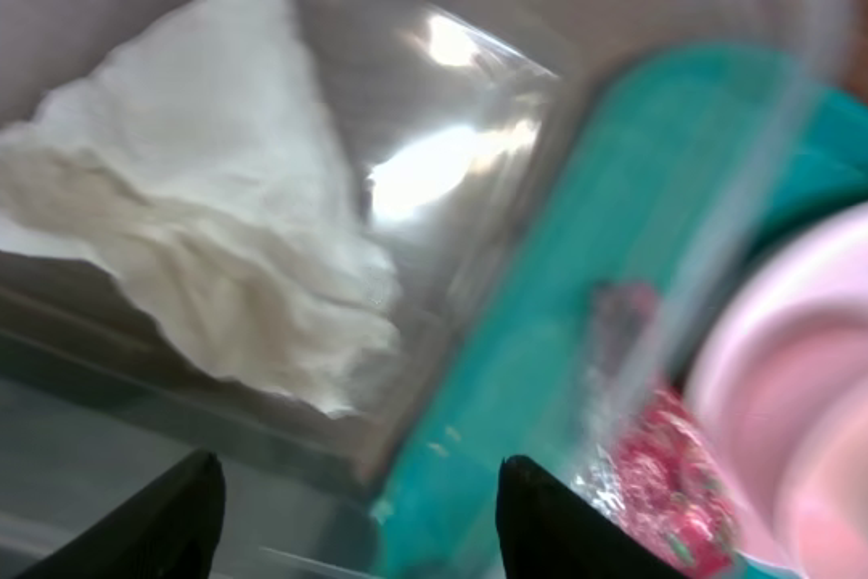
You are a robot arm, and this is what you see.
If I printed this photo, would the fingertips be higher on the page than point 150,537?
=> yes
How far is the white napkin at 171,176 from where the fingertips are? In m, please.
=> 0.110
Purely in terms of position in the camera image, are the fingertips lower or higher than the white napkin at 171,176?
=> lower
